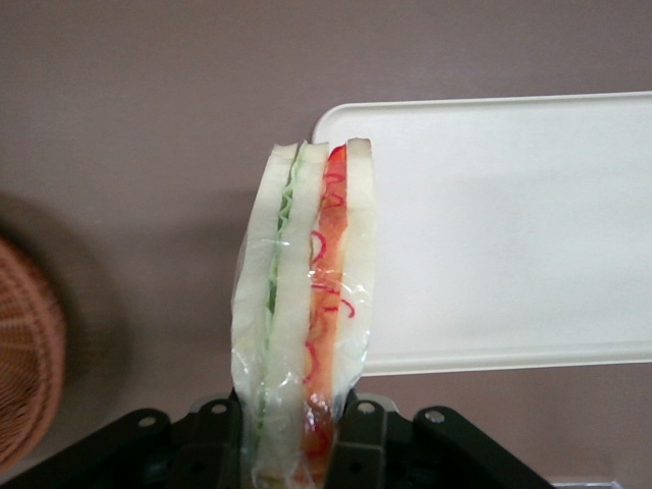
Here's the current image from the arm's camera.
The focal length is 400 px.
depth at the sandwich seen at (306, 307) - 13.3 centimeters
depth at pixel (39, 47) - 35.0 centimeters
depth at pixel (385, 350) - 40.7 centimeters
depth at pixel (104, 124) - 36.4 centimeters
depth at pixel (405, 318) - 40.1 centimeters
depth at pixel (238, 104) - 36.1 centimeters
